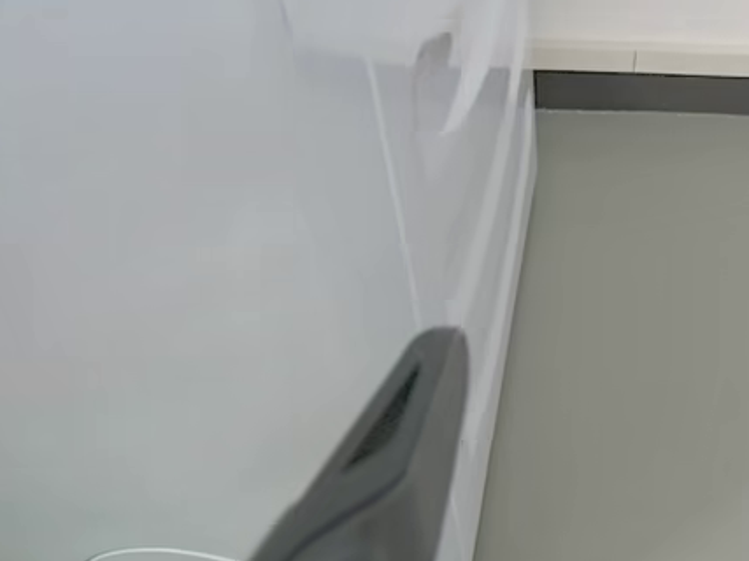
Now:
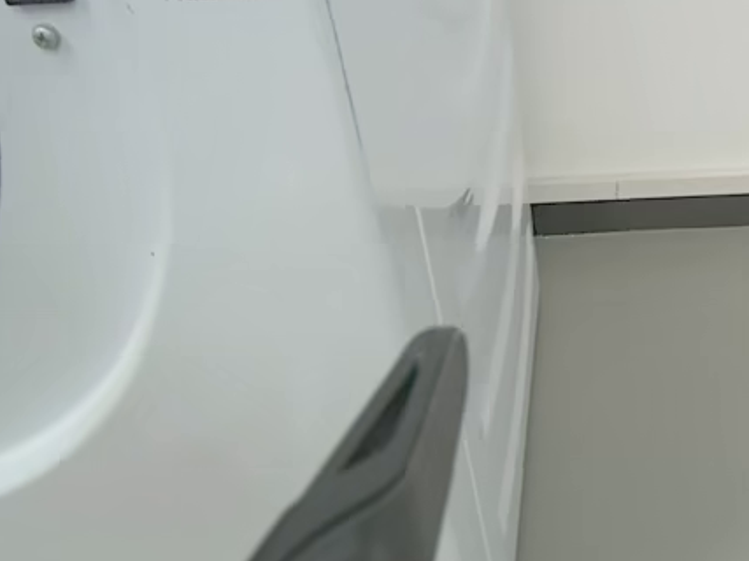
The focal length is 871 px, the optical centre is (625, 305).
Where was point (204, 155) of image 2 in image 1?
out of view
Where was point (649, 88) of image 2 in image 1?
out of view
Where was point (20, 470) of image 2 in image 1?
out of view
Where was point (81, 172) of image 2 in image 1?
out of view
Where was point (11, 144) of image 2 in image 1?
out of view
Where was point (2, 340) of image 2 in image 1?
out of view
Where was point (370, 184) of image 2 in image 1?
out of view
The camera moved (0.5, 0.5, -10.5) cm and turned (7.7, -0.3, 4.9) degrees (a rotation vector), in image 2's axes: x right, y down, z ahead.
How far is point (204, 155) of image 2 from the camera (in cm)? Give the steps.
Same point in image 1: out of view, so can't triangulate
Depth by eye ≈ 30.0 cm
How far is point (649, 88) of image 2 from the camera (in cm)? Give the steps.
Same point in image 1: out of view, so can't triangulate
Depth by eye ≈ 93.2 cm
